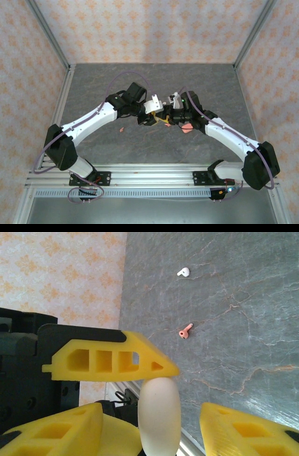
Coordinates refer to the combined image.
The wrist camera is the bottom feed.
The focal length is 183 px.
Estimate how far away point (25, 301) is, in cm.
57.4
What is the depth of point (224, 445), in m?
0.065
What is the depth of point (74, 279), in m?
0.630
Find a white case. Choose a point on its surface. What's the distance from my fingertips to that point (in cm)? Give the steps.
Where the fingertips would meet: pixel (152, 410), depth ≈ 9.3 cm
White case: pixel (159, 413), depth ≈ 8.6 cm
Ahead = object depth - fingertip depth = 8.6 - 9.3 = -0.7 cm
Right of the fingertips ≈ 0.3 cm
Down from the fingertips ≈ -0.1 cm
Distance = √(ahead² + right² + down²) = √((-0.7)² + 0.3² + (-0.1)²) = 0.8 cm
